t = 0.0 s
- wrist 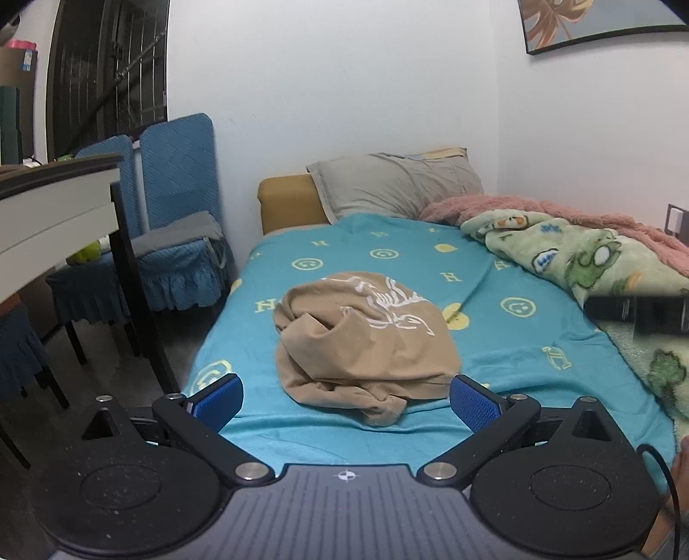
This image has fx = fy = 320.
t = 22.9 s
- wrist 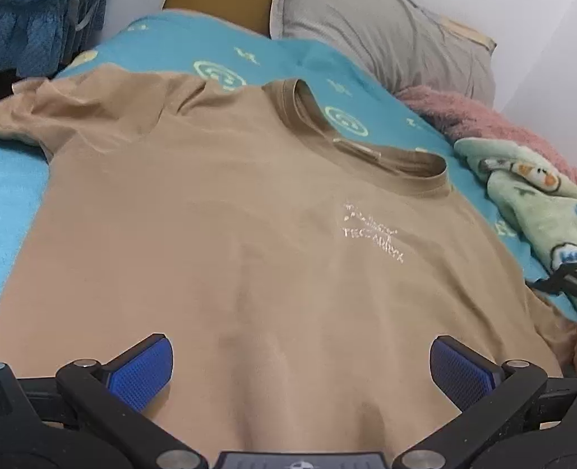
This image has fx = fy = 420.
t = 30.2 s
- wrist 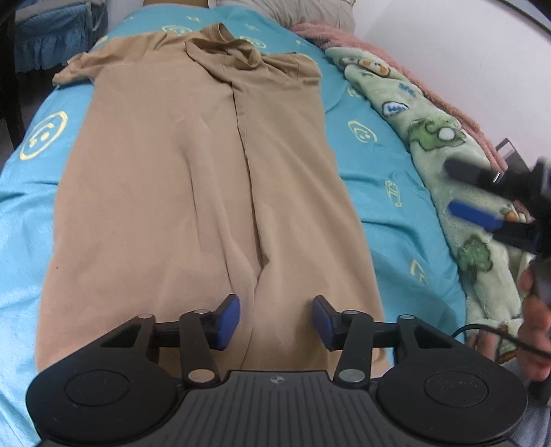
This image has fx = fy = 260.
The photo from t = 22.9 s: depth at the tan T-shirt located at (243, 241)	259 mm
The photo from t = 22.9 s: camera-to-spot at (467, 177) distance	726 mm
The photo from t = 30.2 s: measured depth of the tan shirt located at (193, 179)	201 mm
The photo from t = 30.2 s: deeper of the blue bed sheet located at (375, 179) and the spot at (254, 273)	The blue bed sheet located at (375, 179)
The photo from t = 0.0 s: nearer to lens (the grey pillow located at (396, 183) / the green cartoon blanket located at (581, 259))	The green cartoon blanket
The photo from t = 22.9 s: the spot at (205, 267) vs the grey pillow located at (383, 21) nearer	The spot at (205, 267)
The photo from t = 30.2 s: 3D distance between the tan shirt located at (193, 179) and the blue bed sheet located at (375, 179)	271 mm
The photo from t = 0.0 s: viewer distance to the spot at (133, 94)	1063 mm
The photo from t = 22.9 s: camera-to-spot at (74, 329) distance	167 mm
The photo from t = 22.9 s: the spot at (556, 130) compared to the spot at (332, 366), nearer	The spot at (332, 366)
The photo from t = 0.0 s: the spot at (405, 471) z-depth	61 mm
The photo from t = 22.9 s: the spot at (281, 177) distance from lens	349 mm
